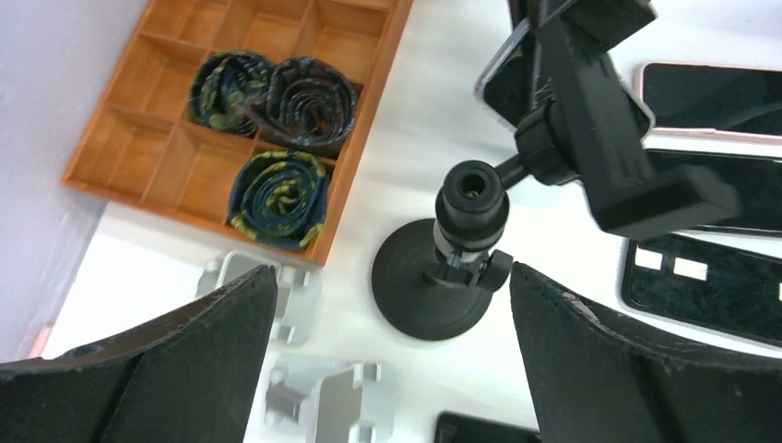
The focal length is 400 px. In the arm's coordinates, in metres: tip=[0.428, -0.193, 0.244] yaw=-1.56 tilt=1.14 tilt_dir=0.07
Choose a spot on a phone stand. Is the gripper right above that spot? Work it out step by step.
Phone stand: at (430, 297)
Where the gripper would land: (423, 304)
Gap right in the image ≈ 0.006 m
Gap up in the image ≈ 0.006 m
Image right, in the arm's axes = (cos(yaw), sin(yaw)) = (cos(-1.56), sin(-1.56)) = (0.011, -1.000)
Image up, in the arm's axes = (-sin(yaw), cos(yaw)) = (1.000, 0.011)
Move = gap right × image right + gap up × image up = 0.006 × (0.011, -1.000) + 0.006 × (1.000, 0.011) = (0.006, -0.006) m
Target = tip + move = (0.428, -0.193) + (0.006, -0.006) = (0.434, -0.199) m
Distance to move = √(0.006² + (-0.006)²) = 0.008 m
Lined up (within 0.02 m)? 0.008 < 0.02, so yes
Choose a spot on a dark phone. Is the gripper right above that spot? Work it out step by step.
Dark phone: at (719, 296)
Where the gripper would land: (423, 304)
Gap right in the image ≈ 0.256 m
Gap up in the image ≈ 0.003 m
Image right, in the arm's axes = (cos(yaw), sin(yaw)) = (cos(-1.56), sin(-1.56)) = (0.011, -1.000)
Image up, in the arm's axes = (-sin(yaw), cos(yaw)) = (1.000, 0.011)
Move = gap right × image right + gap up × image up = 0.256 × (0.011, -1.000) + 0.003 × (1.000, 0.011) = (0.006, -0.256) m
Target = tip + move = (0.428, -0.193) + (0.006, -0.256) = (0.434, -0.449) m
Distance to move = √(0.006² + (-0.256)²) = 0.256 m
Lined up (within 0.02 m)? 0.256 ≥ 0.02, so no
